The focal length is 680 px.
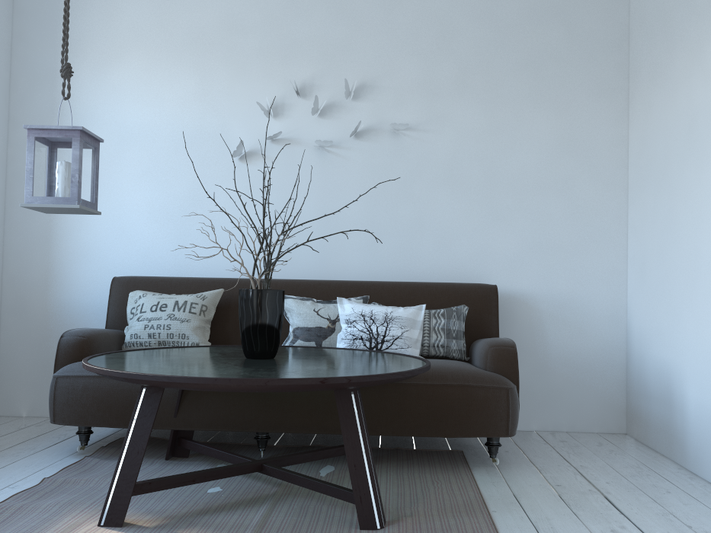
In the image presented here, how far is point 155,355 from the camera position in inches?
106

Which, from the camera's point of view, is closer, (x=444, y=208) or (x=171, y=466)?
(x=171, y=466)

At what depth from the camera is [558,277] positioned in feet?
12.7

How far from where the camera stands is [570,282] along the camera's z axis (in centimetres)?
387

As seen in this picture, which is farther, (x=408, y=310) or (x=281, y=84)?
(x=281, y=84)

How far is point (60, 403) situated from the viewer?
119 inches

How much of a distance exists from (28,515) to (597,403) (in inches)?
115

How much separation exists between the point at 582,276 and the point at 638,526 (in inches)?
73.0

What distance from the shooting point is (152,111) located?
4.03 m

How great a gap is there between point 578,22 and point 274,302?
8.56 feet

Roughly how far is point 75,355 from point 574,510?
7.47 feet

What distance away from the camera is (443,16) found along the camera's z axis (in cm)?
397

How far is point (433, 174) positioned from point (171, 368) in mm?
2184

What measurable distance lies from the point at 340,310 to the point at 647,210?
5.63 ft

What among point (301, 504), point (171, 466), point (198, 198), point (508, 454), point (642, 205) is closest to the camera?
point (301, 504)

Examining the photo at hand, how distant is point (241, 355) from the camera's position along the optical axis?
277cm

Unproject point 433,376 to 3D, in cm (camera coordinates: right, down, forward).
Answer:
(34, 48, 295)

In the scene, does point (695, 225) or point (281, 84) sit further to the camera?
point (281, 84)

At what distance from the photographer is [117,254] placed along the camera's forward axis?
13.1 ft

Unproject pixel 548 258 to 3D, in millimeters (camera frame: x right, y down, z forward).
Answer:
(1110, -46, 3875)

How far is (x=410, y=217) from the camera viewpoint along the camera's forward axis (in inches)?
155

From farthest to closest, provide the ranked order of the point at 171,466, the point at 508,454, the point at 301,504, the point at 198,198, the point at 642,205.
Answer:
the point at 198,198 > the point at 642,205 > the point at 508,454 > the point at 171,466 > the point at 301,504

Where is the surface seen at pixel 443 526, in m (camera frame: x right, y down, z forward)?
(0.29, 0.85, 2.20)
